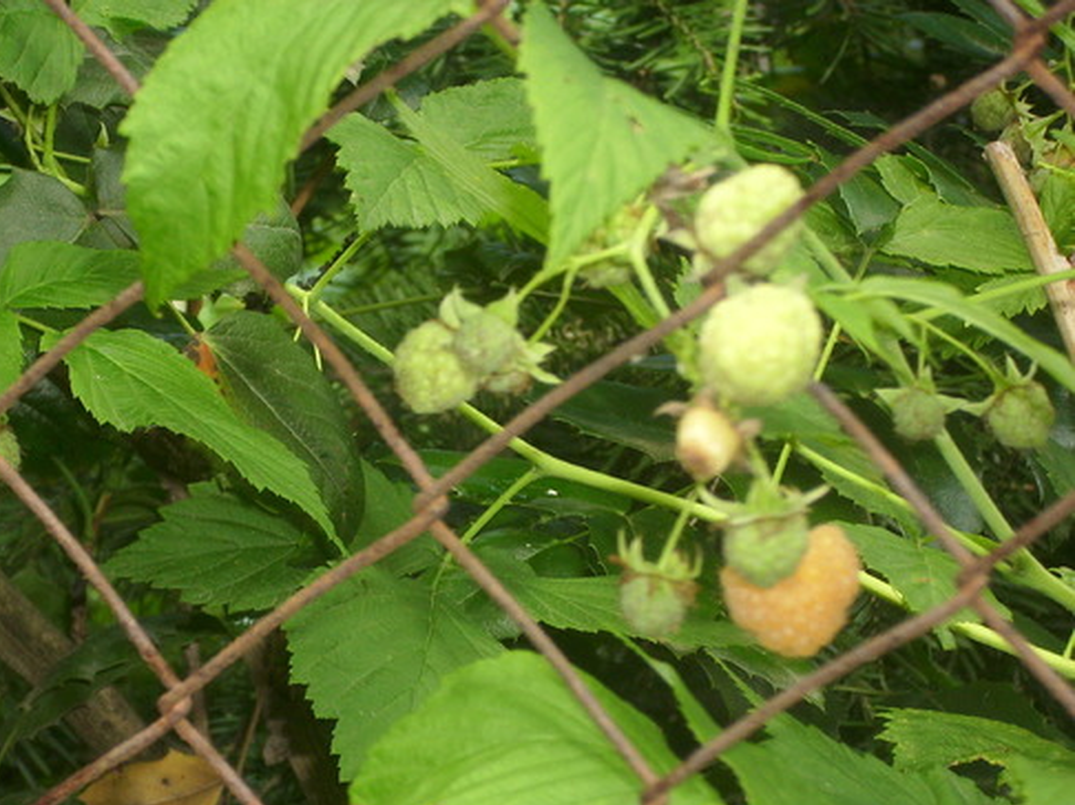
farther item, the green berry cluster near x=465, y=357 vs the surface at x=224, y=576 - the surface at x=224, y=576
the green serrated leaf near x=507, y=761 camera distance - 344 mm
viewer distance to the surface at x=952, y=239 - 468 mm
